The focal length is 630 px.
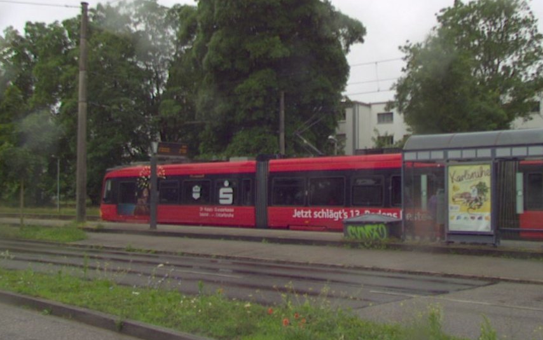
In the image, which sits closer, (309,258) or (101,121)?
(309,258)

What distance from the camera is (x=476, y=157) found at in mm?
16788

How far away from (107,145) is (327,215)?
2516 cm

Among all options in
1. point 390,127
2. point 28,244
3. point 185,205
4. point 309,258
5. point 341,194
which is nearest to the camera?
point 309,258

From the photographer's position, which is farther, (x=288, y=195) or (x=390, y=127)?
(x=390, y=127)

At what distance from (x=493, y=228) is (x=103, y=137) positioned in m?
36.4

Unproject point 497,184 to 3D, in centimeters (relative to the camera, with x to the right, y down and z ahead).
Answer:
(589, 38, 1664)

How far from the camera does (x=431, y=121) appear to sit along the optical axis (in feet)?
162

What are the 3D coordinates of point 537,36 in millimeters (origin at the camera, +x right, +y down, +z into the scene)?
(23184, -11270, 55888)

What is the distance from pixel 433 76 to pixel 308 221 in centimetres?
2446

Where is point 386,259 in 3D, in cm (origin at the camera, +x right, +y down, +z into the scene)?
(290, 219, 1603)

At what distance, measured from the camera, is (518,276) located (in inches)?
515

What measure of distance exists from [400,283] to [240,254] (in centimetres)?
701

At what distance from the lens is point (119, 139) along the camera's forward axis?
46142 mm

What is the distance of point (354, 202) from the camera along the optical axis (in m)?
25.8

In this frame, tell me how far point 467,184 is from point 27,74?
52.6m

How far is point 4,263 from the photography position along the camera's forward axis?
1082 cm

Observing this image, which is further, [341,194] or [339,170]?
[341,194]

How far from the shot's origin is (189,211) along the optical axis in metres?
31.8

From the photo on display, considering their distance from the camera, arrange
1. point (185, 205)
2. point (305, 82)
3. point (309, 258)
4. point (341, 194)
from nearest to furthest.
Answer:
1. point (309, 258)
2. point (341, 194)
3. point (185, 205)
4. point (305, 82)

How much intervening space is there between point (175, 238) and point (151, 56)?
28126 mm

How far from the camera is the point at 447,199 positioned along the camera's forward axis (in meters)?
17.2

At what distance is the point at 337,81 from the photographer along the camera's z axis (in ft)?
156
